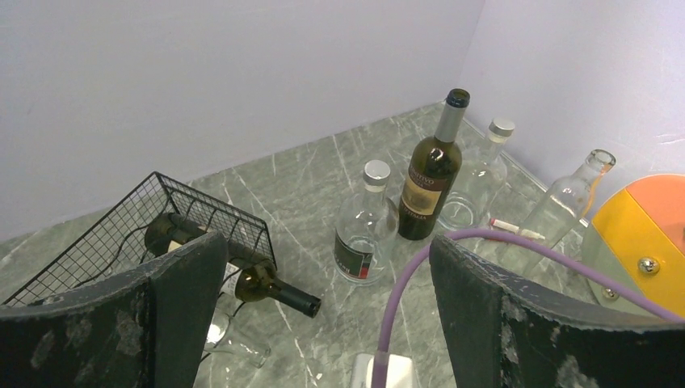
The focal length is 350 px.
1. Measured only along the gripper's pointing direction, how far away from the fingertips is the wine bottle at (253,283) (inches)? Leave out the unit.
5.5
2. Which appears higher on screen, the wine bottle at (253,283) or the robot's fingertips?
the robot's fingertips
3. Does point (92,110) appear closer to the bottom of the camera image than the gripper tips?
no
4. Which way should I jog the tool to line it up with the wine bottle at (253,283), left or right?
left
